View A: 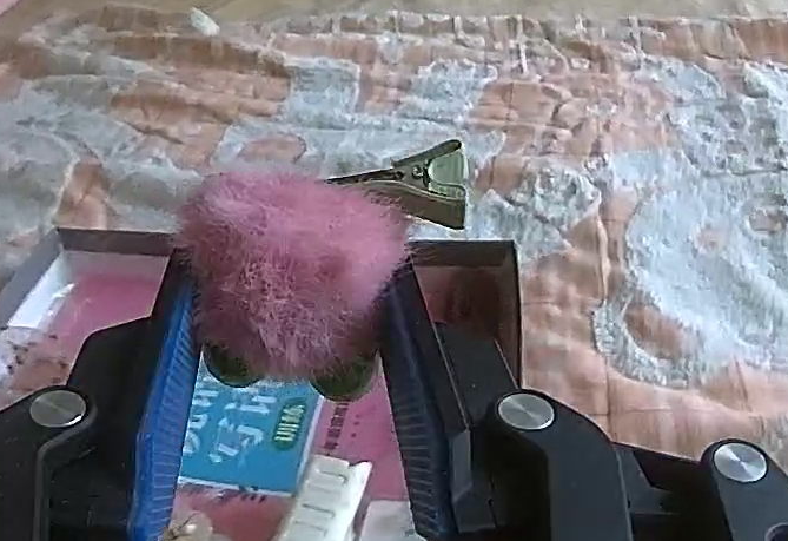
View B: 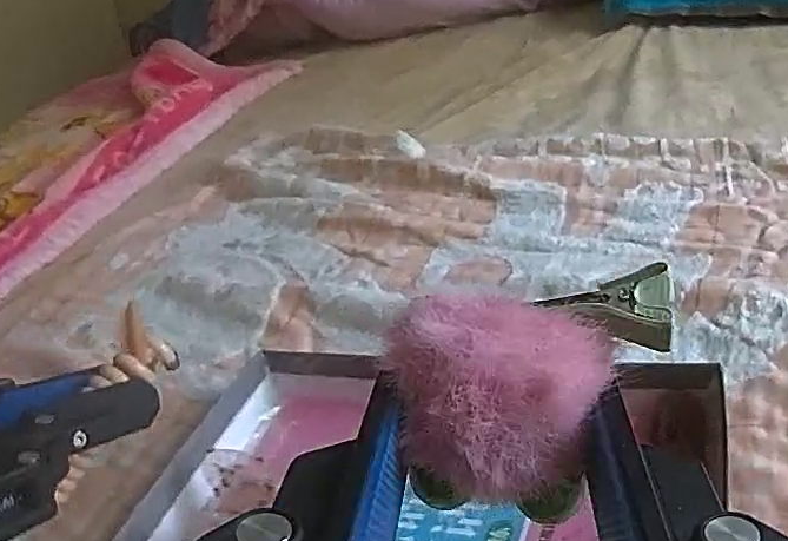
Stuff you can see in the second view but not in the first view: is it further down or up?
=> up
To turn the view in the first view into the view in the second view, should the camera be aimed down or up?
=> up
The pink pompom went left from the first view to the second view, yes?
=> no
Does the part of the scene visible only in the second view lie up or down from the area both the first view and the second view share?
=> up
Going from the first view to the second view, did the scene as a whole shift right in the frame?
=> yes
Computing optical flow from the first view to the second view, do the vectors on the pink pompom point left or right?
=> right
